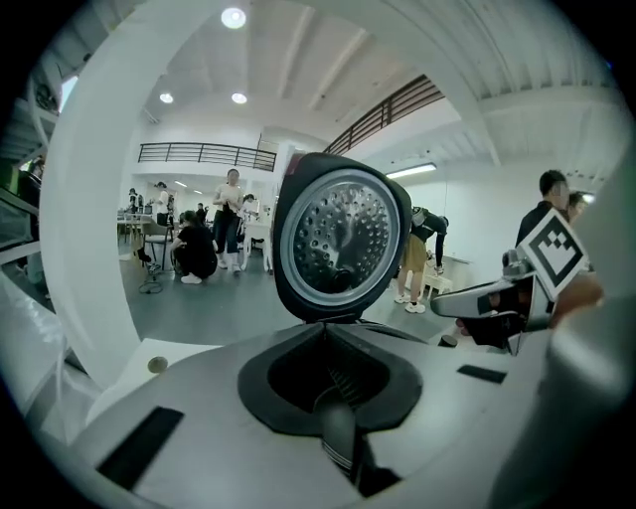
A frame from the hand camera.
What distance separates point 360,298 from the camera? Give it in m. 0.285 m.
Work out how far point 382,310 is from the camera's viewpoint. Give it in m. 1.707 m.
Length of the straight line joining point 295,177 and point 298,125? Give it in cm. 661.9 cm.
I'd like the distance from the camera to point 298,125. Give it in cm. 468.1 cm.
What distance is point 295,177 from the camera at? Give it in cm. 16.0 cm.
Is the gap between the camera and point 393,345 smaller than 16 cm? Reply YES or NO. YES.
